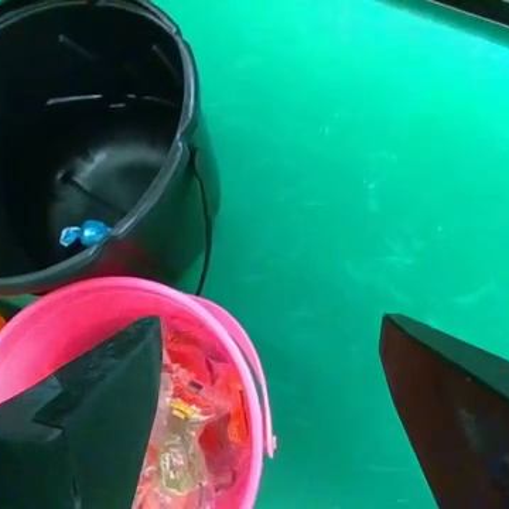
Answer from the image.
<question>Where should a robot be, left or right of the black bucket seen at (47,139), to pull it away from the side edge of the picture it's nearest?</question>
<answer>right</answer>
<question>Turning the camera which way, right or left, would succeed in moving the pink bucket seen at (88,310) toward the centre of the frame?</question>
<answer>left</answer>
